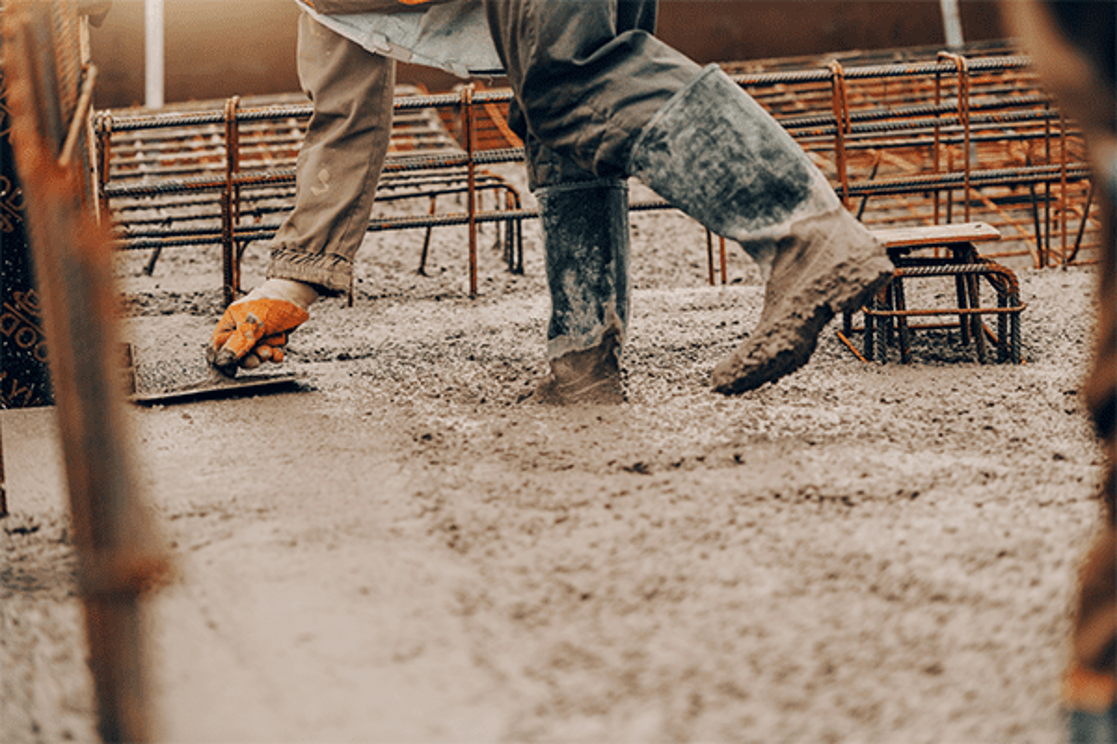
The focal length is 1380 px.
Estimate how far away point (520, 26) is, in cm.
187.2
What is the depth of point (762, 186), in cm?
182.1
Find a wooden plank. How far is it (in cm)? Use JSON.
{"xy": [937, 235], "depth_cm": 261.7}
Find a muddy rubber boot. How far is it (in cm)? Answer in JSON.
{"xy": [762, 218], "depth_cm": 182.6}
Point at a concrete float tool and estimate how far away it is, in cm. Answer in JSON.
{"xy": [213, 385], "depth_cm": 229.8}
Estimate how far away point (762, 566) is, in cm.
150.2
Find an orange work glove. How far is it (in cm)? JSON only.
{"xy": [259, 326], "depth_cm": 228.5}
